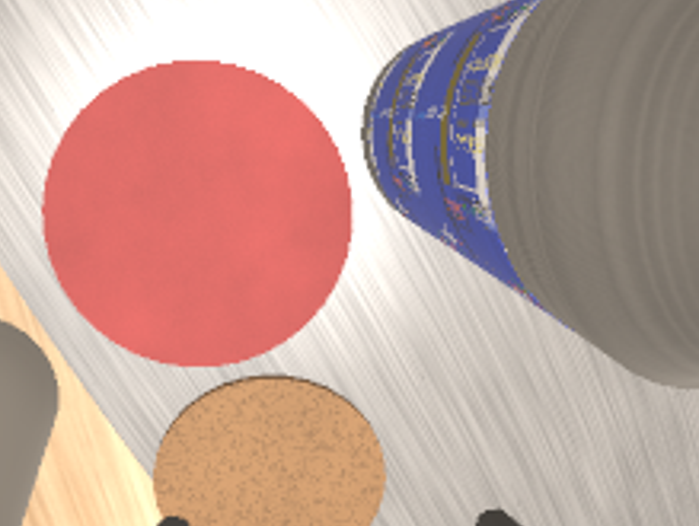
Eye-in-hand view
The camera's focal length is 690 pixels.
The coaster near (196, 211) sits 22 cm from the camera.
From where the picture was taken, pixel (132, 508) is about 24 cm away.
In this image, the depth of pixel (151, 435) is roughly 24 cm.
